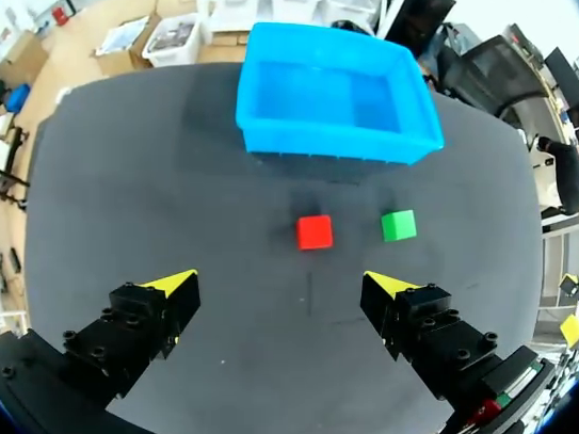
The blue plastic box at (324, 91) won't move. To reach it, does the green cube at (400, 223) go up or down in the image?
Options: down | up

up

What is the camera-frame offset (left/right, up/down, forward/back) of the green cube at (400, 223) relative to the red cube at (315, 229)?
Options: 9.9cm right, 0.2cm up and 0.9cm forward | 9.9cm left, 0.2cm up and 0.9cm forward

9.9cm right, 0.2cm up and 0.9cm forward

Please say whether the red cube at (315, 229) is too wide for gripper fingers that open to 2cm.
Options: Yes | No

Yes

